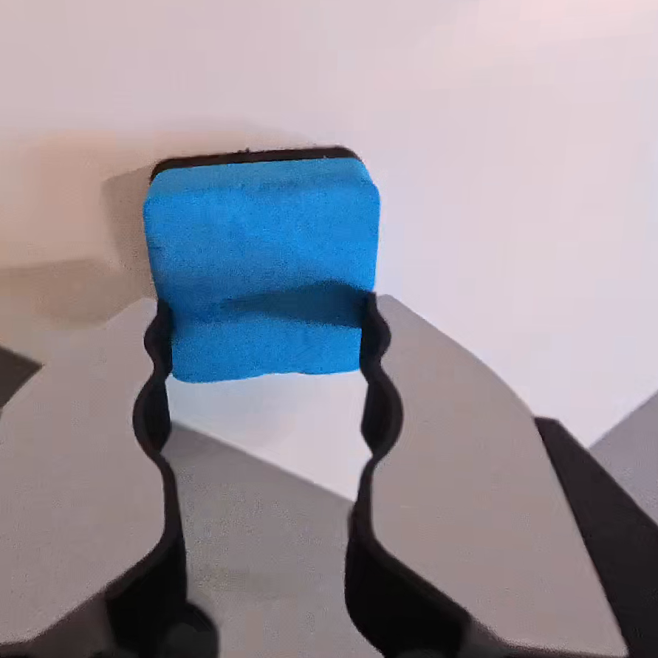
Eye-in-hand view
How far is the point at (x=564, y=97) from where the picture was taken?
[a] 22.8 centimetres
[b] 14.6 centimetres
[b]
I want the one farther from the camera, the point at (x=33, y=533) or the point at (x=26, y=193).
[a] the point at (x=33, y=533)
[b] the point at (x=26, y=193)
[b]
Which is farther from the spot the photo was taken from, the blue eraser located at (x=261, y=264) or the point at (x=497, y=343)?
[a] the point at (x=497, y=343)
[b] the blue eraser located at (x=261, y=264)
[a]
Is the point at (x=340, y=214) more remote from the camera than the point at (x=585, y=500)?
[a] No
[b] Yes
[b]
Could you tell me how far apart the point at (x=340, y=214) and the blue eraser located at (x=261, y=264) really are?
2.0 centimetres
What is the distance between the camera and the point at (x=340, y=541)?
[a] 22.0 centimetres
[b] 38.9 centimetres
[a]
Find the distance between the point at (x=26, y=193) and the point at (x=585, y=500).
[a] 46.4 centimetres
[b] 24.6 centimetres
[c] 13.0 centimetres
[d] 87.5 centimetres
[c]
